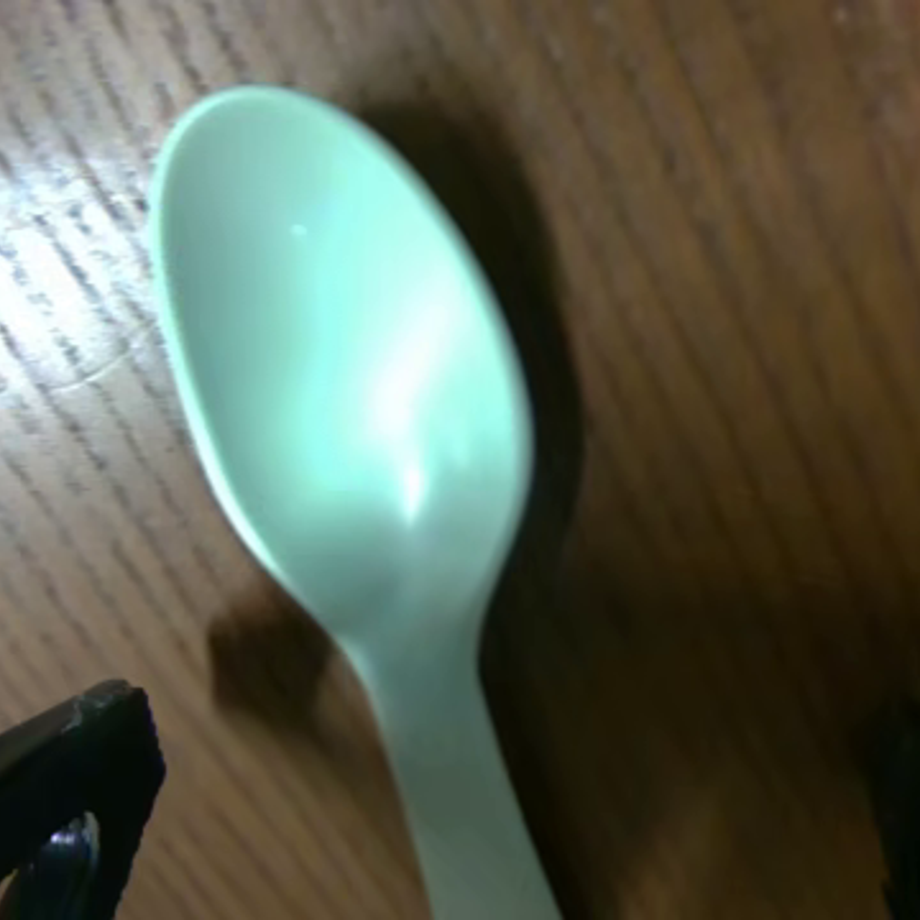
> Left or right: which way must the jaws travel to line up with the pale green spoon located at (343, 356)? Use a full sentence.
The lateral correction needed for the pale green spoon located at (343, 356) is to the left.
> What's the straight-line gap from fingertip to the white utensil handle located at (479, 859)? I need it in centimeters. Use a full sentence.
Right now, the white utensil handle located at (479, 859) is 2.4 centimeters from the gripper tips.
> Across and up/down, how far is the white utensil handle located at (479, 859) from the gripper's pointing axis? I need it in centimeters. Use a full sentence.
The sideways and vertical offset from the gripper's axis to the white utensil handle located at (479, 859) is 0.3 centimeters to the left and 2.3 centimeters down.
